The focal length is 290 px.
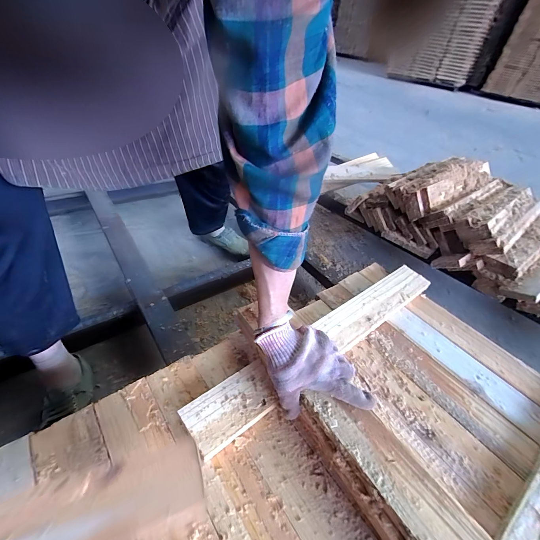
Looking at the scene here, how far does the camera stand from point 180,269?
914 mm

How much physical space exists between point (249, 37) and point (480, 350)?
24.75 inches

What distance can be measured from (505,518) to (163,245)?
973 millimetres

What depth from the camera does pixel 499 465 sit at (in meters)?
0.406

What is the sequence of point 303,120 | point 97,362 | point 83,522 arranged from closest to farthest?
point 303,120 → point 83,522 → point 97,362

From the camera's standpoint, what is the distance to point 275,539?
1.061 feet

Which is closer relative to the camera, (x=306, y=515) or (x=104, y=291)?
(x=306, y=515)

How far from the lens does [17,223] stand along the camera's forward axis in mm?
412

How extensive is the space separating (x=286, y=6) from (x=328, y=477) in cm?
47.5

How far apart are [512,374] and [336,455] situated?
1.288 ft

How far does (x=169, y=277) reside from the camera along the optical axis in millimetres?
875

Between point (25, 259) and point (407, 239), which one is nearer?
point (25, 259)

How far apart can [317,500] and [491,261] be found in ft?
2.279

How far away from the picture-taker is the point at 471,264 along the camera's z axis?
721mm

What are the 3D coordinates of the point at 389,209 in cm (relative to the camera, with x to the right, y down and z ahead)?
(35.5, -17.8, 86.1)

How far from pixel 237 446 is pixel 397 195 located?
2.394 ft

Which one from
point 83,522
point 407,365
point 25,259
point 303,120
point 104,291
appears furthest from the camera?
point 104,291

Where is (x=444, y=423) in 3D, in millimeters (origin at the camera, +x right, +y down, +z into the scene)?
(264, 232, 441)

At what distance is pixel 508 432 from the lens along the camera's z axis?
17.38 inches

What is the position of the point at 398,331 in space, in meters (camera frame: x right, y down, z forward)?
(0.252, 0.120, 0.571)

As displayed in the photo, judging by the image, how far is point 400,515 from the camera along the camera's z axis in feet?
0.996

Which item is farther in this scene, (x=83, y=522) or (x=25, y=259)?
(x=25, y=259)

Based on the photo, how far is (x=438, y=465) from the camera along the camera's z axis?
0.399 metres
